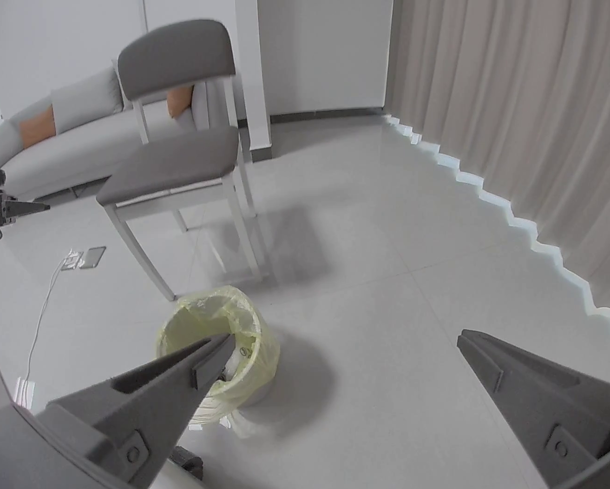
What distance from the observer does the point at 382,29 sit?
1.495 metres

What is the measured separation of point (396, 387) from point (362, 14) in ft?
7.893

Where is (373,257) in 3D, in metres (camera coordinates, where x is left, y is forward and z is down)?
(-0.250, 0.869, 0.052)

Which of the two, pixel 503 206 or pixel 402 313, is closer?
pixel 402 313

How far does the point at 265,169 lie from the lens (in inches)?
55.96

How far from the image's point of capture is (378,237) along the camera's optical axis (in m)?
0.942

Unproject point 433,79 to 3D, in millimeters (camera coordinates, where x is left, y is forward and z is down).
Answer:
(-815, 1209, -1073)

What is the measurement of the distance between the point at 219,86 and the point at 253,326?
1269 millimetres

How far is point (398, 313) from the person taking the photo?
705 millimetres

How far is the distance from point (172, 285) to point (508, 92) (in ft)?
5.612

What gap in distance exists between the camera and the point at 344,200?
3.727ft

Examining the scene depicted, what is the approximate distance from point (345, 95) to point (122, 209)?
200.0 centimetres

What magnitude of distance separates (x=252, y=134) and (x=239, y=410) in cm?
137.9

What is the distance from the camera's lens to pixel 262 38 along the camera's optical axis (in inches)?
58.62

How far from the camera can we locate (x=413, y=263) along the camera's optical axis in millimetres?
829

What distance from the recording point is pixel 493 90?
2.689ft

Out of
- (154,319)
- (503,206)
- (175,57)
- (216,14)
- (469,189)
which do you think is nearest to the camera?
(175,57)

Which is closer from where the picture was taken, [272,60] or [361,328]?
[361,328]

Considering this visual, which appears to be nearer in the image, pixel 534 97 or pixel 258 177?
pixel 534 97

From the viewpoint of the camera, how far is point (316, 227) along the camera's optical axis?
101.5 centimetres

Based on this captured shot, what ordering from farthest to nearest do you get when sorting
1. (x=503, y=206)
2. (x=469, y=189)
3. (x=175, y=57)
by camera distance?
(x=469, y=189)
(x=503, y=206)
(x=175, y=57)

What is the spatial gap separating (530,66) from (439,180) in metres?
0.765

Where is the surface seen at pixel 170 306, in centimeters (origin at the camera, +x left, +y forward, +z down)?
(47.7, 80.5, 22.3)
